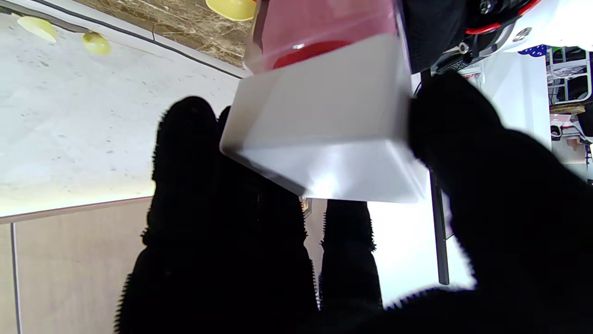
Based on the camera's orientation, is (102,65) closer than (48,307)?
No

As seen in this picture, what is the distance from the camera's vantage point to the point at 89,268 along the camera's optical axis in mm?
369

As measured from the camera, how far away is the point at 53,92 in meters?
0.370

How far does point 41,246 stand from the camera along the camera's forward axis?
0.327m

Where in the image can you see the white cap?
(324, 134)

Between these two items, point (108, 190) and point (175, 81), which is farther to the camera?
point (175, 81)

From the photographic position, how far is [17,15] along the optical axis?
0.361 m

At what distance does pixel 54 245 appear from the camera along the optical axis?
0.339 meters

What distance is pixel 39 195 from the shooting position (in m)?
0.330

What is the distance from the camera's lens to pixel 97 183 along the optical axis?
1.278 feet

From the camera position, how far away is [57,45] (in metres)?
0.392

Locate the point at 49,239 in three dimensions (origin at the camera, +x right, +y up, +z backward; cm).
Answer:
(-32.0, -9.8, -33.5)

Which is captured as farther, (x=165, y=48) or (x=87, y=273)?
(x=165, y=48)

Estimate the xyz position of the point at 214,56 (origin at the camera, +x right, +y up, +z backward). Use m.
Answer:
(-0.192, 0.285, -0.658)

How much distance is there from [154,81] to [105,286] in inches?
14.81

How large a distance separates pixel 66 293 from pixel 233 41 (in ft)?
1.809

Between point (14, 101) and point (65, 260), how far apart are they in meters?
0.224

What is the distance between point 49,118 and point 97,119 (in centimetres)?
6.0
